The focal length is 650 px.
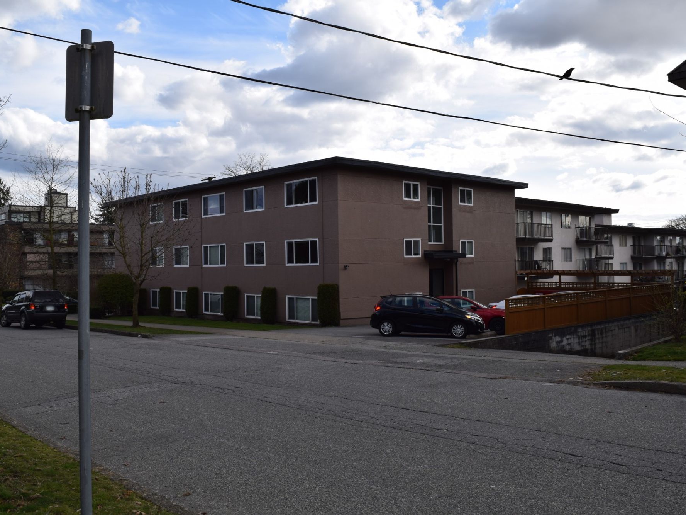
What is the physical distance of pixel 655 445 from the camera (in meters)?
7.29

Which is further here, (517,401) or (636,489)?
(517,401)

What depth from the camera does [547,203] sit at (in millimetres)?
48131

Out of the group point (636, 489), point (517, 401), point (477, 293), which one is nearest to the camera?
point (636, 489)

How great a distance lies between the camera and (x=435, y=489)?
5.98 metres

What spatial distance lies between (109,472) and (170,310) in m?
35.5

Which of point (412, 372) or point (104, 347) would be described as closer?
point (412, 372)

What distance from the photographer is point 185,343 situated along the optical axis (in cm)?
2123

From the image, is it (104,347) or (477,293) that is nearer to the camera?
(104,347)

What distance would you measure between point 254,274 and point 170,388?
2278 centimetres

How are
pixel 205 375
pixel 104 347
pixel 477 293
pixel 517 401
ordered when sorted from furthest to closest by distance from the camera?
pixel 477 293, pixel 104 347, pixel 205 375, pixel 517 401

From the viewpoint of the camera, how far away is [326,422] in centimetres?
885

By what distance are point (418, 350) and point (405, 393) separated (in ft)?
25.3

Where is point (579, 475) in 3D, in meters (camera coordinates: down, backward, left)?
(2.10, -6.27, -2.28)

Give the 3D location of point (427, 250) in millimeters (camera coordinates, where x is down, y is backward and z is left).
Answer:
(-342, -33895, -4412)

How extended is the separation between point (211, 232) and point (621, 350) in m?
23.0

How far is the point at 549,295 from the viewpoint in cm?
2294

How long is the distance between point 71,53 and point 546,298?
2071cm

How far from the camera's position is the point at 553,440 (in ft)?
24.9

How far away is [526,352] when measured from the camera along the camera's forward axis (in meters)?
18.1

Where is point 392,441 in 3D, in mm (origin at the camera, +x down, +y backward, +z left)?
(2191, -7757, -595)

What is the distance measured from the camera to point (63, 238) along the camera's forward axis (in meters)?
53.7

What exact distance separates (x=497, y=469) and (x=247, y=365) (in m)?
9.06
